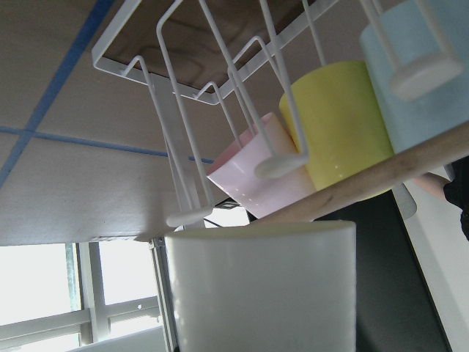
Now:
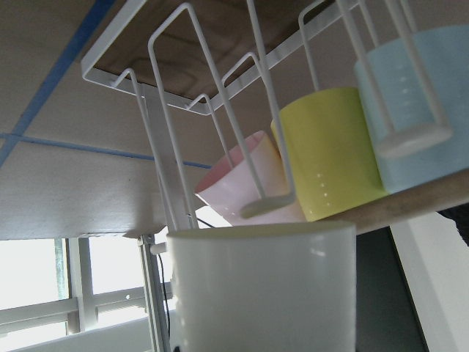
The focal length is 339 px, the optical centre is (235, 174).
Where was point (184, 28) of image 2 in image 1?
[191, 13]
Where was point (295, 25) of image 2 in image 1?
[299, 8]
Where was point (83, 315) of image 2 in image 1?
[95, 326]
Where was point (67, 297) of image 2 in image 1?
[79, 308]
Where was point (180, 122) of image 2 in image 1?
[189, 114]
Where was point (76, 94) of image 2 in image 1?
[87, 85]
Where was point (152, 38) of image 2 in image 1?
[160, 22]
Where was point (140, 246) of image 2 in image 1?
[151, 249]
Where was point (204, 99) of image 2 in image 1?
[211, 88]
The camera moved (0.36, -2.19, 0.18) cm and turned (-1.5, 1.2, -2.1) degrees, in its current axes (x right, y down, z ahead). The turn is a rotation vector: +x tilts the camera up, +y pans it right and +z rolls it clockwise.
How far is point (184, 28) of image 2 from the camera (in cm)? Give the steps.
Same point in image 1: (191, 13)
Lens distortion: small
Corrected for the turn = (191, 13) rotated by (1.5, -1.2, 2.1) degrees = (189, 0)
Disparity in y = 0 - 28 = -28 px
Pixels from centre = 0 - 174 = -174 px
Depth = (focal length * move down - pixels from centre * move ahead) / disparity = (339 * (-2.19) - (-174) * 0.18) / (-28) = (-742.41 - (-31.32)) / (-28) = -711.09 / (-28) = 25.4 cm
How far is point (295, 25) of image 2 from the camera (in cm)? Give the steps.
Same point in image 1: (299, 8)
Lens distortion: small
Corrected for the turn = (299, 8) rotated by (1.5, -1.2, 2.1) degrees = (299, 0)
Disparity in y = 0 - 25 = -25 px
Pixels from centre = 0 - 174 = -174 px
Depth = (focal length * move down - pixels from centre * move ahead) / disparity = (339 * (-2.19) - (-174) * 0.18) / (-25) = (-742.41 - (-31.32)) / (-25) = -711.09 / (-25) = 28.4 cm
